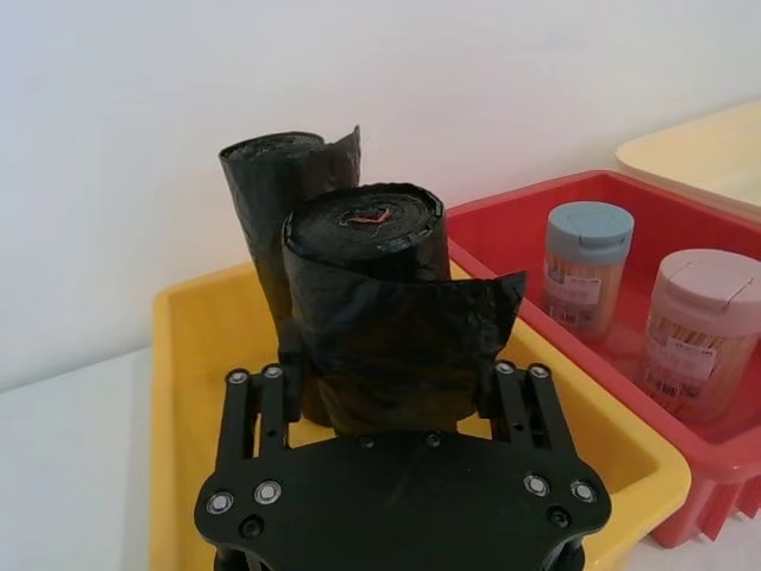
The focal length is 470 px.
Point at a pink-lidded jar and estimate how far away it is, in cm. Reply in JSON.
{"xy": [704, 321], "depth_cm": 21.8}
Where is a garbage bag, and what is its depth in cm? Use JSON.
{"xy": [402, 339], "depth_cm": 13.4}
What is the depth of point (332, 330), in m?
0.139
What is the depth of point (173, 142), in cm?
31.5
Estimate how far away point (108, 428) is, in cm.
30.0
